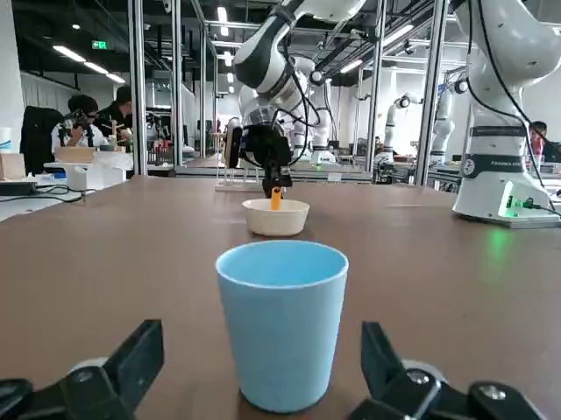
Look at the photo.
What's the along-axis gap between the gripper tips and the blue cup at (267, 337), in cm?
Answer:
1.9 cm.
